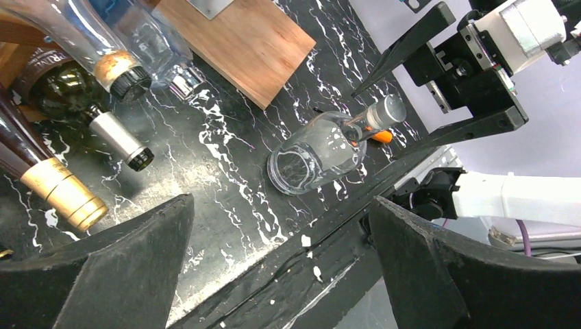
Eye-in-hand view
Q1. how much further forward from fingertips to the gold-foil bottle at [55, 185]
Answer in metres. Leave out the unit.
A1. 0.057

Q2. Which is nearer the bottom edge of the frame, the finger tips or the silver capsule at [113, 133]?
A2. the finger tips

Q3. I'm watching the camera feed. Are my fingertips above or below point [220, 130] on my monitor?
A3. below

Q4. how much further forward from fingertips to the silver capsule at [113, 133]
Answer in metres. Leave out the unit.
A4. 0.149

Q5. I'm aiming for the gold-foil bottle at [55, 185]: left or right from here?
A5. left

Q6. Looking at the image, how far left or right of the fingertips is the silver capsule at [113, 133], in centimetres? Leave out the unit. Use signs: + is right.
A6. -18.3

